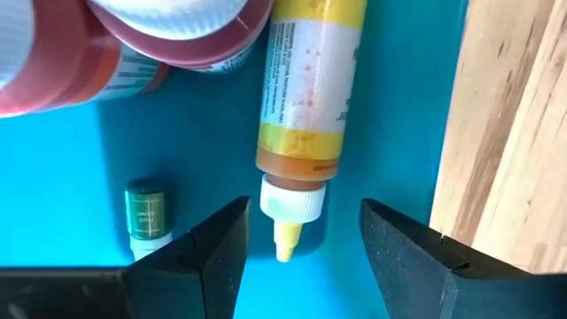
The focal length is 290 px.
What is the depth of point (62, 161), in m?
0.115
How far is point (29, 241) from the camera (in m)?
0.123
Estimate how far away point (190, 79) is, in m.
0.113
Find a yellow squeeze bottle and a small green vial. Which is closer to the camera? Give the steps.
Yellow squeeze bottle: pixel (310, 89), depth ≈ 9.5 cm
Small green vial: pixel (147, 212), depth ≈ 11.6 cm
Compare the depths: 9.5 < 11.6
Closer to the camera: yellow squeeze bottle
